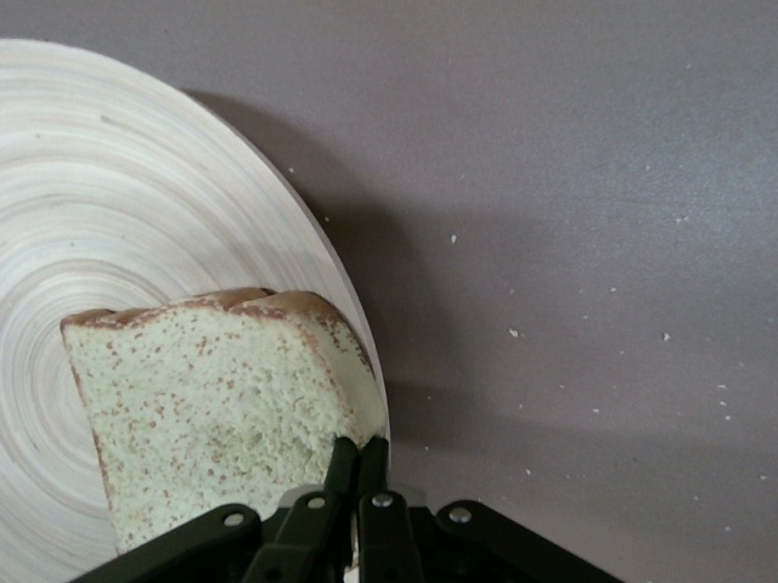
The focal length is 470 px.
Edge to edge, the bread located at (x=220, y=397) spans 0.08 m.
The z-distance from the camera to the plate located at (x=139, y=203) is 0.19 m.
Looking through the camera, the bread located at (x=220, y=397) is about 0.17 m away.
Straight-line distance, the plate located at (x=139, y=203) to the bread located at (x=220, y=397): 0.09 m.
